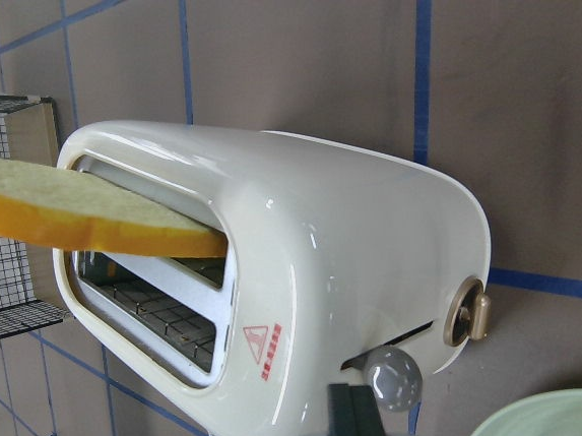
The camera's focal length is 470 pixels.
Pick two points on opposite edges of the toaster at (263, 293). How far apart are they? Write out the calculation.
Real span ≈ 25.2 cm
Opposite edges: (56, 278), (486, 311)
Span in the image = √((486 − 56)² + (311 − 278)²) = 431 px
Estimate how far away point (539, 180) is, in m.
0.26
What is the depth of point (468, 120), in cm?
28.1
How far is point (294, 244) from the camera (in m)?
0.17
